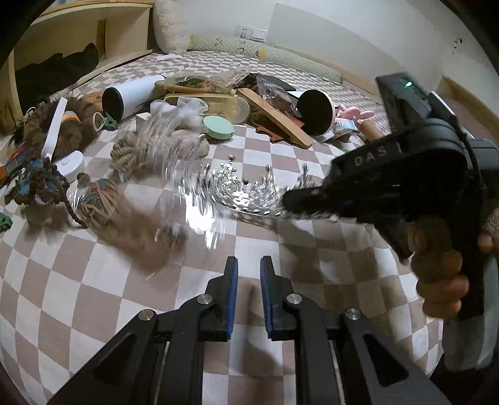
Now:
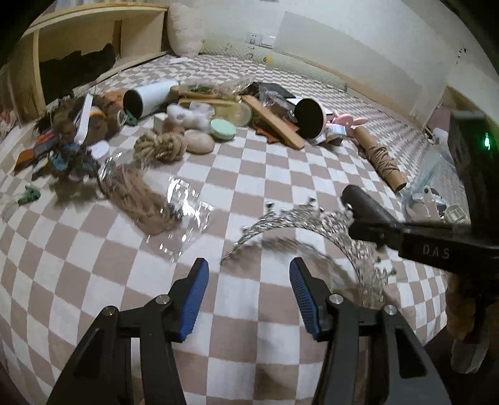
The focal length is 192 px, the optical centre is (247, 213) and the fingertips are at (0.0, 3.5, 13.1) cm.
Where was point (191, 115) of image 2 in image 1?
[179, 112]
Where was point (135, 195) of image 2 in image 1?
[118, 220]
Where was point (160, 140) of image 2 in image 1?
[143, 144]
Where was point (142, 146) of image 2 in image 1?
[120, 153]
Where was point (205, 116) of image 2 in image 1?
[197, 112]
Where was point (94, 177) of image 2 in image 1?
[61, 201]
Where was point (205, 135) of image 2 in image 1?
[197, 135]
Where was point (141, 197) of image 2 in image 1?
[126, 221]
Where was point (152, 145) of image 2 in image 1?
[134, 152]
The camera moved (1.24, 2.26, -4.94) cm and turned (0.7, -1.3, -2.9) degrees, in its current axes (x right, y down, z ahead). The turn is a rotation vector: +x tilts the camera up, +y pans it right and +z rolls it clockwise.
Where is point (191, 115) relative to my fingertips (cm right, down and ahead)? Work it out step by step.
Same point in image 1: (179, 112)
Lens distortion: too large to triangulate
Depth ≈ 27.4 cm
Right of the camera ≈ -9.2 cm
Down from the camera ≈ -16.1 cm
From the fingertips = (right, down, depth) - fingertips = (-9.2, -16.1, 27.4) - (0.0, 3.5, 13.1) = (-9.2, -19.6, 14.3) cm
Is that point where the fingertips would close? no
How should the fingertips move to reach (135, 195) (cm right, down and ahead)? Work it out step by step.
Same point in image 1: (118, 220)
Lens distortion: too large to triangulate
Depth ≈ 18.0 cm
Right of the camera ≈ -12.0 cm
Down from the camera ≈ -1.9 cm
From the fingertips = (right, down, depth) - fingertips = (-12.0, -1.9, 18.0) - (0.0, 3.5, 13.1) = (-12.0, -5.4, 4.9) cm
Is that point where the fingertips would close? no
